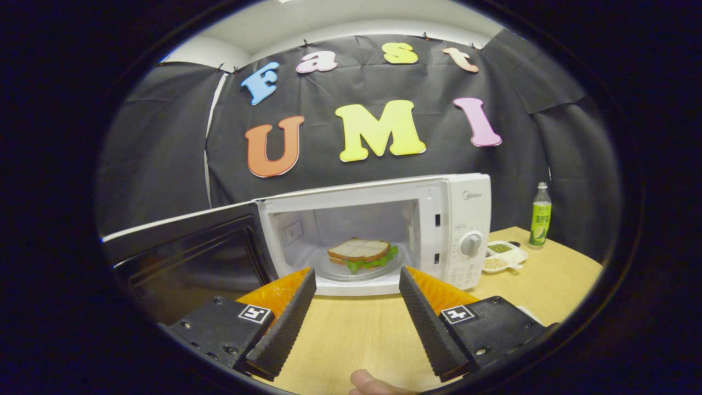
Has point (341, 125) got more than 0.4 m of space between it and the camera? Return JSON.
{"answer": true}
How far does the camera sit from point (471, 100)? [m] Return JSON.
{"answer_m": 0.532}
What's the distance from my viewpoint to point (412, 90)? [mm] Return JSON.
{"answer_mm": 604}
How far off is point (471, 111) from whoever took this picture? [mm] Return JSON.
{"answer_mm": 540}
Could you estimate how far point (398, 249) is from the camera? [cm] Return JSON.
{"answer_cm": 40.6}
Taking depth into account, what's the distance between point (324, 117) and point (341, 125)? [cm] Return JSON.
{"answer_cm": 9.2}
